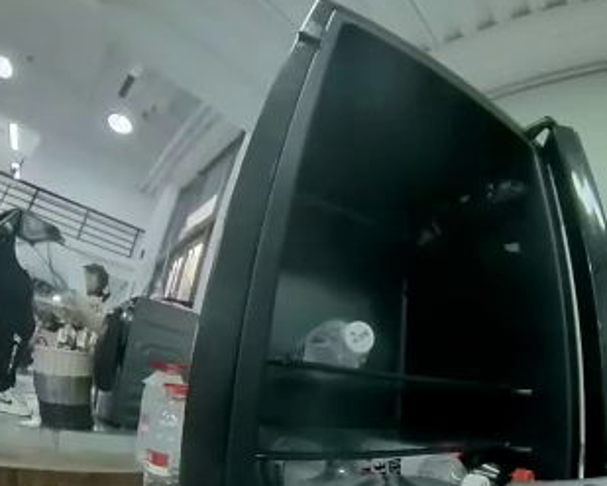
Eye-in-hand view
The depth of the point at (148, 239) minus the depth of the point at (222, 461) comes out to 7.04 metres.
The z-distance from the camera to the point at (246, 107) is 2.78 metres.
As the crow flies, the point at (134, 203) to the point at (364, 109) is 8.41 metres.
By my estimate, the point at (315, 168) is 0.54 metres from the camera.
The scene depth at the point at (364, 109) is 0.42 metres.
